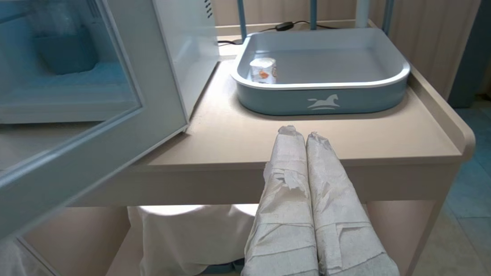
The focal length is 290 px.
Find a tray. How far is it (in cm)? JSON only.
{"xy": [342, 67], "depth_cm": 70.2}
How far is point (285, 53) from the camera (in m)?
0.785
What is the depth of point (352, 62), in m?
0.719
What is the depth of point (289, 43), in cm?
78.6
